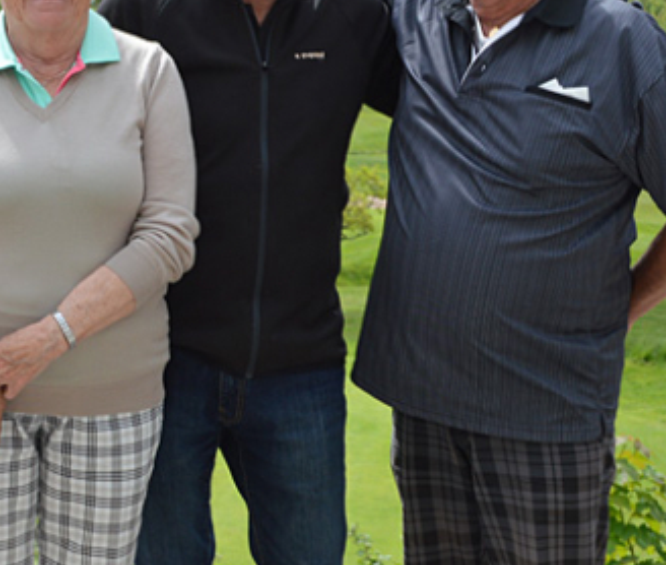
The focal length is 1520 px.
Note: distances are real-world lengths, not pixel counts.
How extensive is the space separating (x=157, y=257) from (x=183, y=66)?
0.47 metres

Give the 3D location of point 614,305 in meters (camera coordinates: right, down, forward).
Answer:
(0.59, 0.05, 3.28)

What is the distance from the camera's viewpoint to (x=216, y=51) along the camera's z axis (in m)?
3.23

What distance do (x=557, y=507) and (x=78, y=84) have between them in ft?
4.36

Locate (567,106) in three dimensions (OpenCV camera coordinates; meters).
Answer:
(0.47, -0.36, 3.17)

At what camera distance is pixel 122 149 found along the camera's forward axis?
3023mm

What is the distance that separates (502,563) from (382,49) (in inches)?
46.1

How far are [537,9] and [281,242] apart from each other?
72 centimetres

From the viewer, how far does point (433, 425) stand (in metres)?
3.37

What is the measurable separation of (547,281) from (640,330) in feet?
69.5

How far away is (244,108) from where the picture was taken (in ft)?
10.6

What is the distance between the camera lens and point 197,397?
3.27 metres

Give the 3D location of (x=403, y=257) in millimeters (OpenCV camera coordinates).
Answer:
(148, -55, 3313)

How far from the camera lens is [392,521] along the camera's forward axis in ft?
42.9

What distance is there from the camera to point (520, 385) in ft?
10.5

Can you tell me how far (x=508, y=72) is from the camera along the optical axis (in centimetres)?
323

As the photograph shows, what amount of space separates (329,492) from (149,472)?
43 centimetres

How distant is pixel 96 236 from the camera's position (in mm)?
3012
